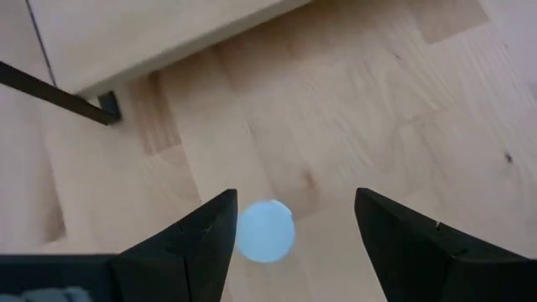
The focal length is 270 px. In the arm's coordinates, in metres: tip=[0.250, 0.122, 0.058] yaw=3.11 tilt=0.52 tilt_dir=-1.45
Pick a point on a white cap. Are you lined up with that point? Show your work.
White cap: pixel (264, 232)
Going straight down, the gripper lands at: (295, 196)
Error right in the image ≈ -0.015 m
Error up in the image ≈ -0.014 m
Image right, in the arm's axes = (cos(yaw), sin(yaw)) = (cos(3.11), sin(3.11)) = (-1.000, 0.032)
Image up, in the arm's axes = (-sin(yaw), cos(yaw)) = (-0.032, -1.000)
Move = error right · image right + error up · image up = -0.015 · (-1.000, 0.032) + (-0.014) · (-0.032, -1.000) = (0.015, 0.014) m
Target = tip + move = (0.250, 0.122) + (0.015, 0.014) = (0.265, 0.136) m
Length of the move = √(0.015² + 0.014²) = 0.021 m
Lined up (within 0.02 m)? 0.021 ≥ 0.02, so no
